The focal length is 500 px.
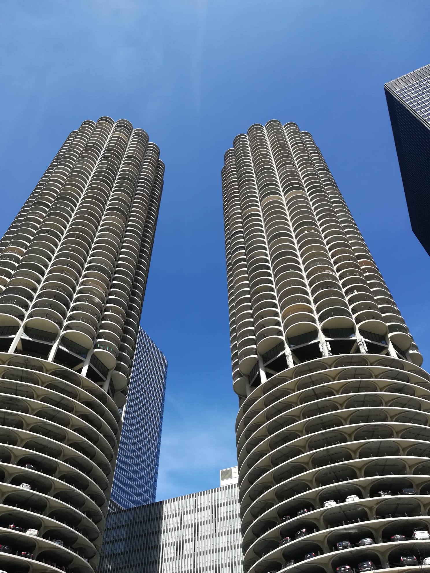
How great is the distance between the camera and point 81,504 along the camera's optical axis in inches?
2347

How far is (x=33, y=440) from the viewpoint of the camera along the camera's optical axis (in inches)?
2288

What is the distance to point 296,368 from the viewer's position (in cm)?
6316

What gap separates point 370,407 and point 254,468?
15269 millimetres

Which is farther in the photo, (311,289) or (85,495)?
(311,289)

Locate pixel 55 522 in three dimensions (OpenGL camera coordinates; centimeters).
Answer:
(-1697, -2516, -5284)

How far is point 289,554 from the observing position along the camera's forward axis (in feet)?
161

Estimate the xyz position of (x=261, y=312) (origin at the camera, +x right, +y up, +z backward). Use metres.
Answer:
(7.09, -3.93, -75.25)

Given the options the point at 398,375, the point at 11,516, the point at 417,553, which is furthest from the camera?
the point at 398,375

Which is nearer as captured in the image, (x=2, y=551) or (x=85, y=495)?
(x=2, y=551)

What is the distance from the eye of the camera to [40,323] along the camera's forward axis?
232 ft

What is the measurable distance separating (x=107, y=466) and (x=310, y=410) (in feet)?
95.4

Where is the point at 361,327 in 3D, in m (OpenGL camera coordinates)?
(20.22, -5.69, -68.44)

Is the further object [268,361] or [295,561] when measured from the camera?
[268,361]

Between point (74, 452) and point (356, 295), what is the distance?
144ft

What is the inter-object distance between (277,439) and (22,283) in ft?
150

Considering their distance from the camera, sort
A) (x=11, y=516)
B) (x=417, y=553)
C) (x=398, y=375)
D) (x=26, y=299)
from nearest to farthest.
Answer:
1. (x=417, y=553)
2. (x=11, y=516)
3. (x=398, y=375)
4. (x=26, y=299)

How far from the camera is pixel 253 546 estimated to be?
5359 centimetres

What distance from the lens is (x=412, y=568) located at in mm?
40375

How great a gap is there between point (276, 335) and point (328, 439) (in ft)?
62.6

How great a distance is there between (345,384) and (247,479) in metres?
16.7

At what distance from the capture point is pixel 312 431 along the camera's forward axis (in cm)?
5725

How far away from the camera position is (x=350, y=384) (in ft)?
194
